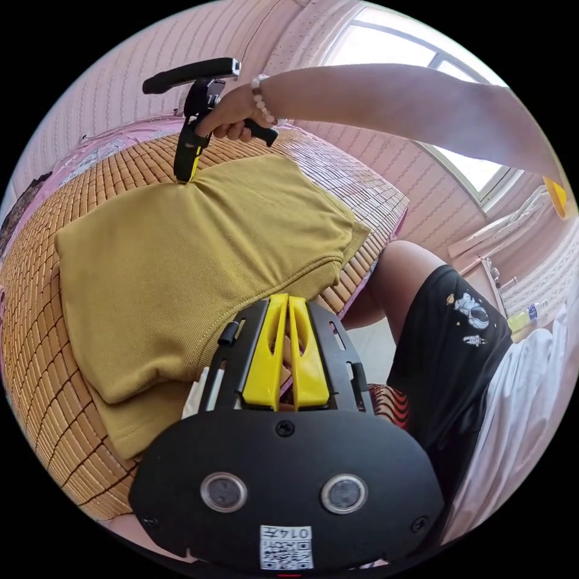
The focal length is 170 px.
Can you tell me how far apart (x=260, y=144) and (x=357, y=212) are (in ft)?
1.643

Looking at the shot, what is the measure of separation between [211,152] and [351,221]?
49.3 centimetres

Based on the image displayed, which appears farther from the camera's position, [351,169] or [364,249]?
[351,169]

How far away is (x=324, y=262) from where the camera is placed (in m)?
0.251

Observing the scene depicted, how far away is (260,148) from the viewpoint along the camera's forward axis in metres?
0.495

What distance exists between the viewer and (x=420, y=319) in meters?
0.278

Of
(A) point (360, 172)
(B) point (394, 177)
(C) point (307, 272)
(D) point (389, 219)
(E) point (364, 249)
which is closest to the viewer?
(C) point (307, 272)

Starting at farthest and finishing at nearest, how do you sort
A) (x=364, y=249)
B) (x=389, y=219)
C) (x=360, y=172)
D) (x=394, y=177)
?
(x=394, y=177), (x=360, y=172), (x=389, y=219), (x=364, y=249)

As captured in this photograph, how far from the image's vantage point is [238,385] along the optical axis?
63mm

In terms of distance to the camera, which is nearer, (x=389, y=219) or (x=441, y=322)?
(x=441, y=322)

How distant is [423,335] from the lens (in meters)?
0.264

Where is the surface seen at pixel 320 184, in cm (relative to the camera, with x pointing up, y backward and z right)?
(34.6, -45.5, 8.6)

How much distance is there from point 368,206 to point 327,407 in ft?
1.984

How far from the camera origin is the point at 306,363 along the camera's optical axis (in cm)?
7.6

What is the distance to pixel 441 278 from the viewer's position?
0.275 m

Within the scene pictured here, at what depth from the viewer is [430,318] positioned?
26.2 centimetres

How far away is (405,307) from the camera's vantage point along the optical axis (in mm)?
320

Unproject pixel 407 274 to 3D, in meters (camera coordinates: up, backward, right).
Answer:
(0.050, -0.333, 0.261)

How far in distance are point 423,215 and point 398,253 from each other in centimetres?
149.5

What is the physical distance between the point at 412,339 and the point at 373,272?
202 mm

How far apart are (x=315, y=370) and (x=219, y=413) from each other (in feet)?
0.146

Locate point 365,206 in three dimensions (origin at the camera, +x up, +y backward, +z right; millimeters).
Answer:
(296, -487, 242)

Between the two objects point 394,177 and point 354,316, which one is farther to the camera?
point 394,177
